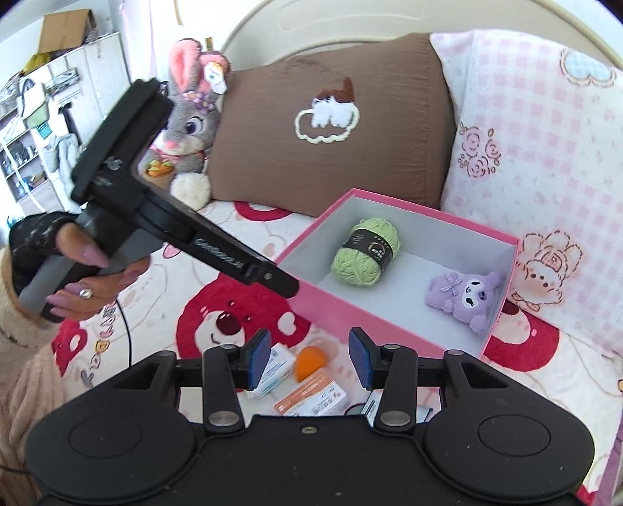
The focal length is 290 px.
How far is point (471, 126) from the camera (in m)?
0.31
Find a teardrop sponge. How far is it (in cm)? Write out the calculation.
Location: (310, 362)
Opposite edges: (293, 370), (324, 351)
Size in pixels = sqrt((324 - 293)^2 + (370 - 351)^2) = 36 px
True size: about 4.9 cm
Distance from the camera = focal length * true size / size in pixels = 290 * 4.9 / 36 = 39.5 cm
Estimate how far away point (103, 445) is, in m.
0.04
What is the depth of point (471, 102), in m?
0.29
